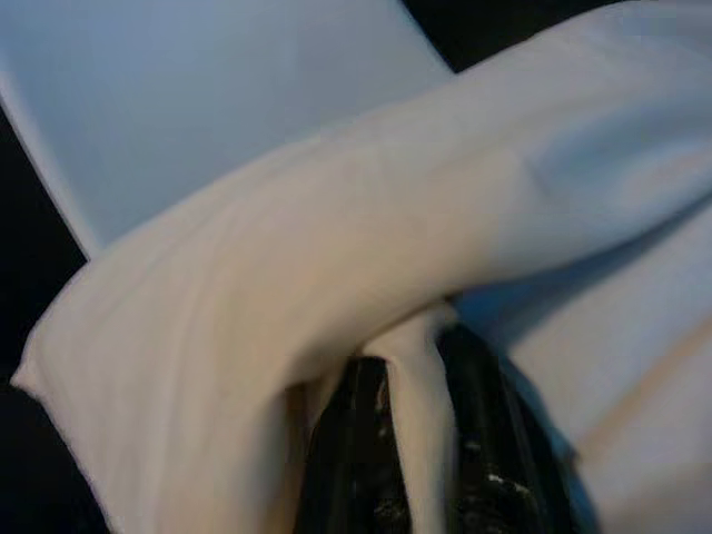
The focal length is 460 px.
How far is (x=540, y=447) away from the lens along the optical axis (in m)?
0.069

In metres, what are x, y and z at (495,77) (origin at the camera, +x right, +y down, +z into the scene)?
(0.040, -0.055, 0.132)

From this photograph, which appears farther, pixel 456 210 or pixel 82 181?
pixel 82 181

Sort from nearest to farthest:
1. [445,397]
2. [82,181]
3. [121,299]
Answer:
[445,397] < [121,299] < [82,181]

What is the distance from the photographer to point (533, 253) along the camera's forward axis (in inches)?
3.48

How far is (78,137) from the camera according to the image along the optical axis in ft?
1.123

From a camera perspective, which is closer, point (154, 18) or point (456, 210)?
point (456, 210)

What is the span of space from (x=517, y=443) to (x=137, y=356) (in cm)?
12.4

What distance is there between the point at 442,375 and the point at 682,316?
48 millimetres

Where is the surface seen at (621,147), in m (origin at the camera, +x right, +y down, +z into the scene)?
(0.056, -0.025, 0.096)

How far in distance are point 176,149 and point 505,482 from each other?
1.257ft

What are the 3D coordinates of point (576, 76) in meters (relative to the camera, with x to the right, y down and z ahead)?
(0.058, -0.050, 0.118)

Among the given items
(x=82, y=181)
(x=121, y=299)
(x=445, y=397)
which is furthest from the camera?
(x=82, y=181)

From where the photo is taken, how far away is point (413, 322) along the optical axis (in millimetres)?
81

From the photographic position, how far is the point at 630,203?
0.300 feet

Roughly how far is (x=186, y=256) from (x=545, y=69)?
0.408 feet

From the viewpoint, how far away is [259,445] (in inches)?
3.15

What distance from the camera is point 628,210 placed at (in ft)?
0.299

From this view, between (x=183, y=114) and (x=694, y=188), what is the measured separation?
1.233ft

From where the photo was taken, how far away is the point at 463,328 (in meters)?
0.082

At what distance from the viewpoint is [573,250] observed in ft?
0.295

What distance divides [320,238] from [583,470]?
6.7cm

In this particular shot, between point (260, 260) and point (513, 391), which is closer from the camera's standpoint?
point (513, 391)
